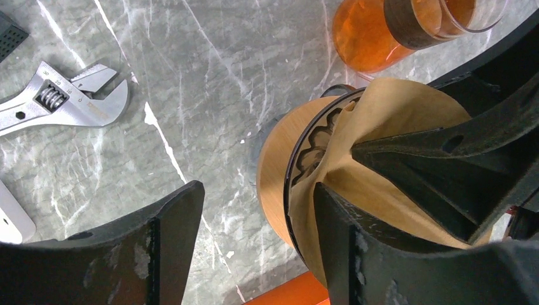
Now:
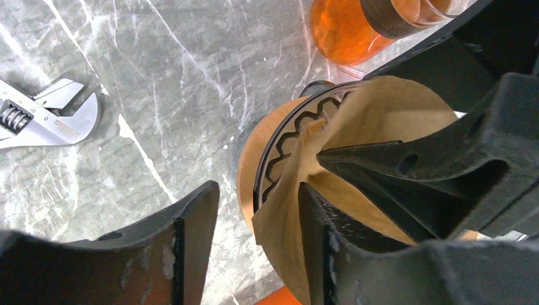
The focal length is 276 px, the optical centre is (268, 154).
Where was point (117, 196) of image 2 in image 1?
[137, 179]
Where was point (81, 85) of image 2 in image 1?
[114, 71]
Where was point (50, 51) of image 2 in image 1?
[89, 38]
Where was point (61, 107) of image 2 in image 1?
[95, 90]
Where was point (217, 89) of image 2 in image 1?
[239, 86]
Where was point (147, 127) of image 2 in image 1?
[170, 116]
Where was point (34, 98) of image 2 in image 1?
[71, 80]
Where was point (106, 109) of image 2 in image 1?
[134, 96]
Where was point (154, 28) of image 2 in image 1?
[185, 23]
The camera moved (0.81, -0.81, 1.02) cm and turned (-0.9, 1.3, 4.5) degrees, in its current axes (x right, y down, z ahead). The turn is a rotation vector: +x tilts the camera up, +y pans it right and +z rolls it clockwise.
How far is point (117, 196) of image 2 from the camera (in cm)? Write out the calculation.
In image 1: (137, 179)
Lens distortion: small
With the camera's turn undone = (137, 179) rotated by (0.9, -1.3, -4.5) degrees = (132, 185)
Shift in x = 132 - 117 = 15 px
Pixels from centre = 132 - 268 = -136 px
Depth = (focal length * move right - pixels from centre * move ahead) / shift = (276 * 0.81 - (-136) * 1.02) / 15 = (223.56 - (-138.72)) / 15 = 362.28 / 15 = 24.2 cm
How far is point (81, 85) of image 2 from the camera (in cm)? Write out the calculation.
In image 1: (114, 71)
Lens distortion: small
With the camera's turn undone = (114, 71) rotated by (0.9, -1.3, -4.5) degrees = (99, 78)
Shift in x = 99 - 81 = 18 px
Pixels from centre = 99 - 268 = -169 px
Depth = (focal length * move right - pixels from centre * move ahead) / shift = (276 * 0.81 - (-169) * 1.02) / 18 = (223.56 - (-172.38)) / 18 = 395.94 / 18 = 22.0 cm
